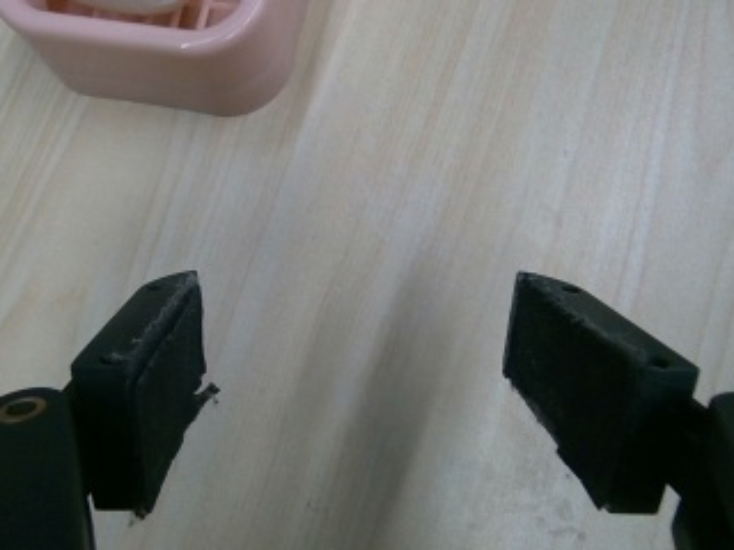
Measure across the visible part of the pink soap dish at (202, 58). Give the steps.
Physical size ≈ 7.7 cm
Edges: (42, 57), (292, 57)
Size in pixels = 292 - 42 = 250 px
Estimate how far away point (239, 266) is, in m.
0.154
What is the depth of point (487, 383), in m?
0.142
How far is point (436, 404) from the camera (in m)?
0.143
